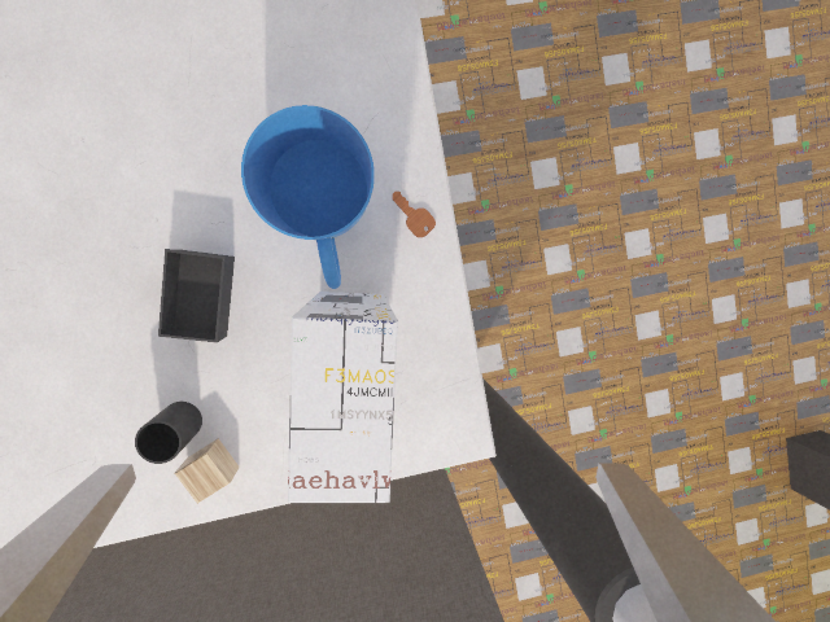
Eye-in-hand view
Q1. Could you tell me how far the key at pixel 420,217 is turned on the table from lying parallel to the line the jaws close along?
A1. Approx. 47°

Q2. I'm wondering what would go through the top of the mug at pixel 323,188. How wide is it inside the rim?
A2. Approx. 80 millimeters

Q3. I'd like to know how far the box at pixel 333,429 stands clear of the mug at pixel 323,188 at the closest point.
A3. Approx. 6 millimeters

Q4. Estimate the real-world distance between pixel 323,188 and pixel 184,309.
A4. Approx. 145 millimeters

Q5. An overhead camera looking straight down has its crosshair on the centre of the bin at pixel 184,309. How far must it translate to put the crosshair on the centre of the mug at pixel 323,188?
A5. Approx. 123 millimeters

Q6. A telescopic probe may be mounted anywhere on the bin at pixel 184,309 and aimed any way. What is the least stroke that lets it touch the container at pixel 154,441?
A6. Approx. 57 millimeters

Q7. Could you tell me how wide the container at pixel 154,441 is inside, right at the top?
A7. Approx. 29 millimeters

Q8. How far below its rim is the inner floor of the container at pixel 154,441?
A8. Approx. 44 millimeters

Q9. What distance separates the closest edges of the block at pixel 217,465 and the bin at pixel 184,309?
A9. Approx. 85 millimeters

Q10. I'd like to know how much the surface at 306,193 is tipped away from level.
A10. Approx. 0°

